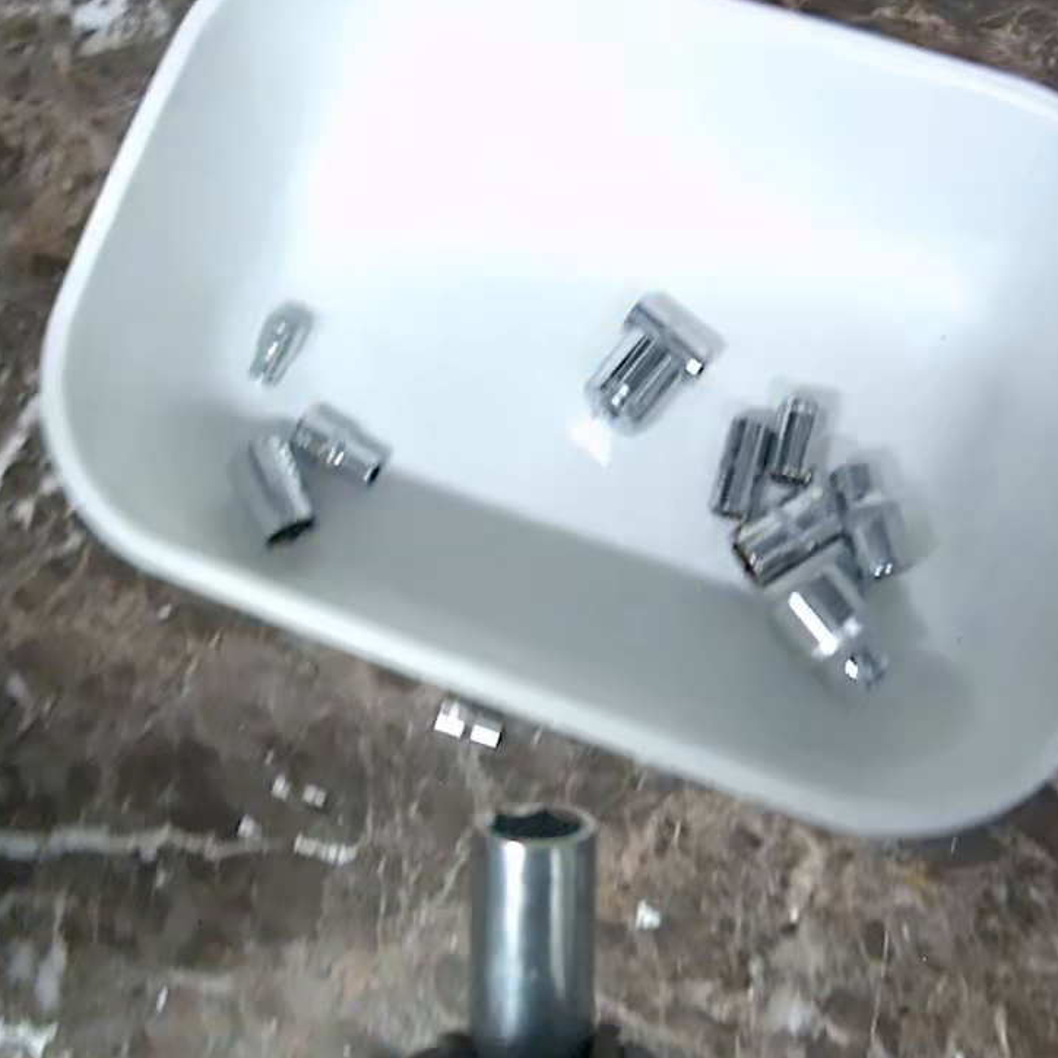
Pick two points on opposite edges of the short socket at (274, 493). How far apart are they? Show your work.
Real size ≈ 2.8 cm
Edge pixels: (251, 439), (294, 538)
Size in pixels = √((294 - 251)² + (538 - 439)²) = 108 px
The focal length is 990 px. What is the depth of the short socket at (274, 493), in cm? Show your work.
Depth = focal length · real size / size in pixels = 990 · 2.8 / 108 = 25.7 cm
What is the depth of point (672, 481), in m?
0.273
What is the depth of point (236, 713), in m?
0.275
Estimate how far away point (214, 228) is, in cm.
28.0
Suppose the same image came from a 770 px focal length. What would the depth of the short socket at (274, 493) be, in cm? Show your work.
Depth = focal length · real size / size in pixels = 770 · 2.8 / 108 = 20.0 cm
